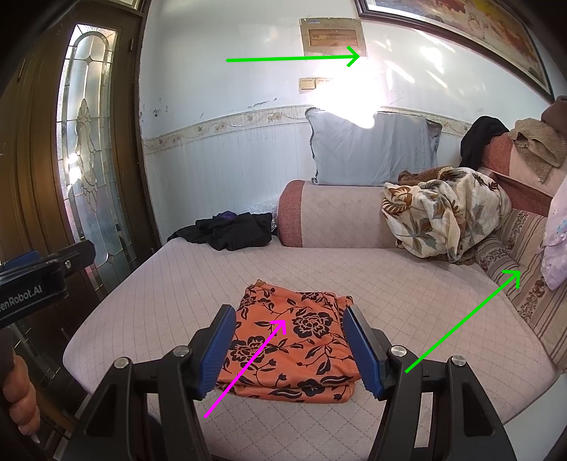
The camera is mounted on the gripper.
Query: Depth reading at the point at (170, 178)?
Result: 45.0 inches
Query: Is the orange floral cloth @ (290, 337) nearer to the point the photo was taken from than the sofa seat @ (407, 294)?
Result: Yes
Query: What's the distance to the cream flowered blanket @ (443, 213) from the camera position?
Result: 22.5 inches
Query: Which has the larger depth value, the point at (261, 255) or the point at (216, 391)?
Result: The point at (261, 255)
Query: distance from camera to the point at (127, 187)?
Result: 36.6 inches
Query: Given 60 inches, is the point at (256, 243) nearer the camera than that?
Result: Yes
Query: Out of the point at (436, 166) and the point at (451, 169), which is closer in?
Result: The point at (451, 169)
